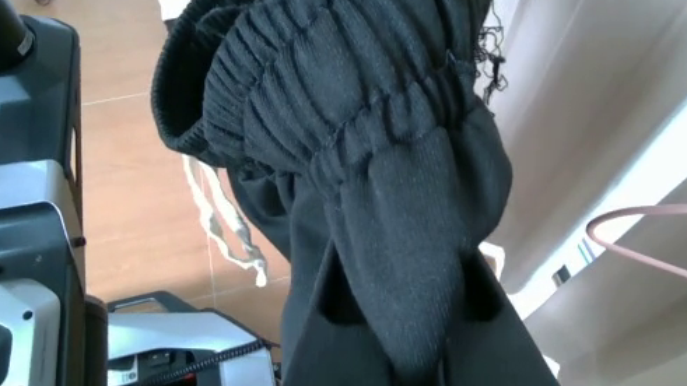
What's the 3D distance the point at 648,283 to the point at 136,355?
~0.983 meters

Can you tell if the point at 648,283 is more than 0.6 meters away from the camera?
Yes

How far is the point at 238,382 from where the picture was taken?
~0.925 meters

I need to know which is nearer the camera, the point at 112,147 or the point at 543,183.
The point at 543,183

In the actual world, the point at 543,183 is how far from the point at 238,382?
~0.750 meters

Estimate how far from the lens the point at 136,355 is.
~0.938 meters

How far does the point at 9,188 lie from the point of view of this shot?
~0.430 meters

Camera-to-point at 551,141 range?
~0.845 meters

